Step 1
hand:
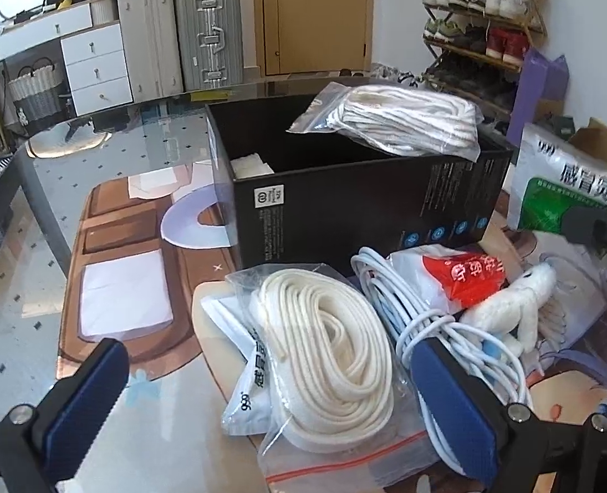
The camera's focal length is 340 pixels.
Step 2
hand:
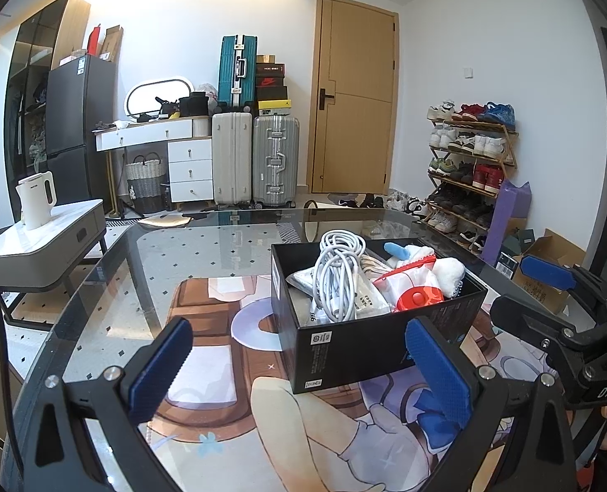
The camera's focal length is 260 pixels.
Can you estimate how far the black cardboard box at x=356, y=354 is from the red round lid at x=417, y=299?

0.072 m

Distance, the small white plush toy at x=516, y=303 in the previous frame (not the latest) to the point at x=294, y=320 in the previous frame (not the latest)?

0.105 m

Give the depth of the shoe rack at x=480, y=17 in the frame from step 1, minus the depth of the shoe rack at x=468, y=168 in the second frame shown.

-0.238 m

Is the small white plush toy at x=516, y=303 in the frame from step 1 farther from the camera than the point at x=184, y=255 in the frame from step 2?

no

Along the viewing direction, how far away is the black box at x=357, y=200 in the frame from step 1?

0.164 m

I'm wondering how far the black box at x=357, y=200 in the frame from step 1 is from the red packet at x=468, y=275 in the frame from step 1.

0.064 m

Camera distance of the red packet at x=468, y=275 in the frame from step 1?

0.143 m

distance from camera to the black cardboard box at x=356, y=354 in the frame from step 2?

0.164 m

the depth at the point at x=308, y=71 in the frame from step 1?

2.361 m

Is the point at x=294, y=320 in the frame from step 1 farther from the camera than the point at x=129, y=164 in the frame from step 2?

no

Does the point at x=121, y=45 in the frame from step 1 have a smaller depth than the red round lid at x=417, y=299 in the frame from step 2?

no

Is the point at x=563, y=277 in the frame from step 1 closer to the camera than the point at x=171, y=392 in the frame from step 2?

no

